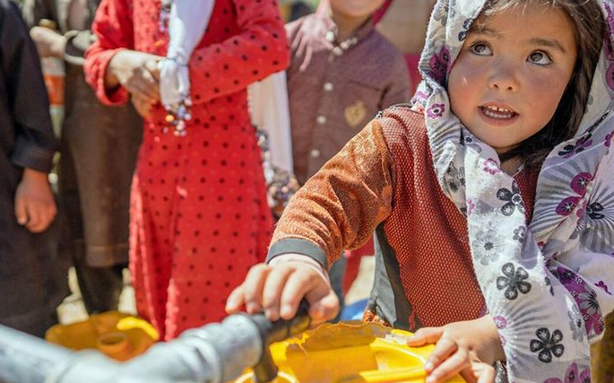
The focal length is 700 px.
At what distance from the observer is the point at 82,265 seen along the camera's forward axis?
323cm

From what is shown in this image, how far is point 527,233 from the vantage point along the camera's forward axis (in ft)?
4.36

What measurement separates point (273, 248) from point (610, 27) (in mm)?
890

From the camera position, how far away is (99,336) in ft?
8.86

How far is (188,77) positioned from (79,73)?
0.87 metres

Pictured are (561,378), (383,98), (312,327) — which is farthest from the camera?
(383,98)

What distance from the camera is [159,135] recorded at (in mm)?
2528

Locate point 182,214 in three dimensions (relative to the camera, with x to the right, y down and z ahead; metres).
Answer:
(-0.44, 0.08, 2.47)

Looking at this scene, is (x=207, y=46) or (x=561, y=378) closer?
(x=561, y=378)

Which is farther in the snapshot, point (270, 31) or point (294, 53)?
point (294, 53)

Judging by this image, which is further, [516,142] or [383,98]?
[383,98]

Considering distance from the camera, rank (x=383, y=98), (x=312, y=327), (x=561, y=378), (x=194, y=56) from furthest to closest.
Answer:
(x=383, y=98)
(x=194, y=56)
(x=561, y=378)
(x=312, y=327)

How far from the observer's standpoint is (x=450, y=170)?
1.44 meters

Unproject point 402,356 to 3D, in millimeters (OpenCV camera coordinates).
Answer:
(144, 250, 1060)

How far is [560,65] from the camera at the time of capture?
4.82ft

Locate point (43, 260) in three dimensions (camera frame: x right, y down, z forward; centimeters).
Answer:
(-104, 27, 279)

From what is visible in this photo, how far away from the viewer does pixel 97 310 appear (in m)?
3.33

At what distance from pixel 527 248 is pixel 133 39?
1.88 metres

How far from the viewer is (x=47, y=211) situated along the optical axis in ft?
8.91

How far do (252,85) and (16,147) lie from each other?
3.06 feet

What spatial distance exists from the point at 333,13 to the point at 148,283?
1.40 metres

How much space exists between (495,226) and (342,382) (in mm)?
520

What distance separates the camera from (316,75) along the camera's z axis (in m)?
2.98
